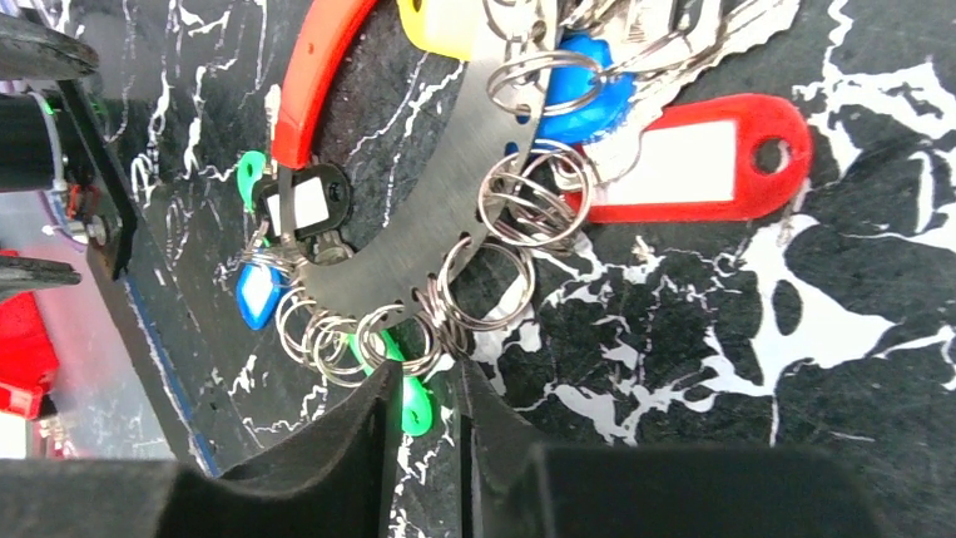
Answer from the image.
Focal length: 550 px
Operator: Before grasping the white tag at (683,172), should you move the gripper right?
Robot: yes
